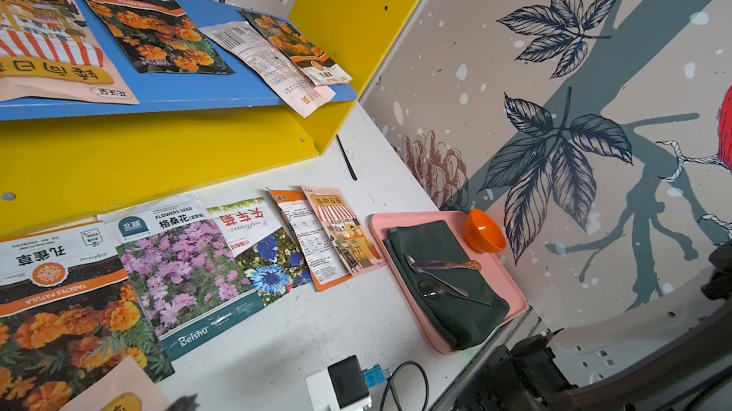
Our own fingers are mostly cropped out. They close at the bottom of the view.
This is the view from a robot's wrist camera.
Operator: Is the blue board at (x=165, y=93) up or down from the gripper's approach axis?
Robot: Up.
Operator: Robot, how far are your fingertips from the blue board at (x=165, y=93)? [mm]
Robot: 331 mm.
